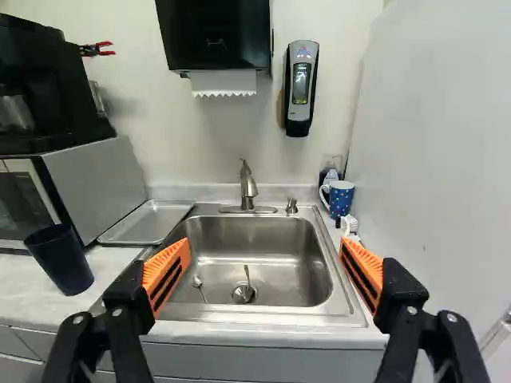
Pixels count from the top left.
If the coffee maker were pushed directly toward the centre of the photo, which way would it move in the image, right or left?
right
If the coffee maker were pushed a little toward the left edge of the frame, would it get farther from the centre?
yes
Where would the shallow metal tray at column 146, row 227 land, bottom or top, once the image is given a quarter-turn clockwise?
top
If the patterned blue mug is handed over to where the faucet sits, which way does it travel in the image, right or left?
left
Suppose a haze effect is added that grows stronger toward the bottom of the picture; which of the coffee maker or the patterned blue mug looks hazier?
the patterned blue mug
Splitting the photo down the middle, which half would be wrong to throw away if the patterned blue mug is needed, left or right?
right
